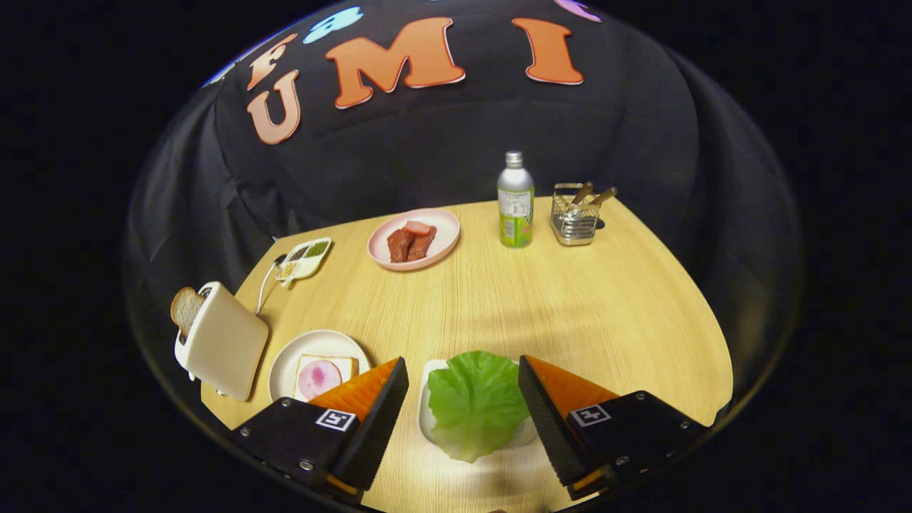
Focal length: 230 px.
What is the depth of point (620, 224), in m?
0.452
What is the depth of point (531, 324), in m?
0.307
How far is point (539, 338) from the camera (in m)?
0.287
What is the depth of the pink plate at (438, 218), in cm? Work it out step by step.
True size: about 20.9 cm
Edge pixels: (368, 253), (459, 227)
Apparent size = sqrt((459 - 368)^2 + (253 - 227)^2) = 95 px
Distance = focal length * true size / apparent size = 230 * 20.9 / 95 = 50.6 cm
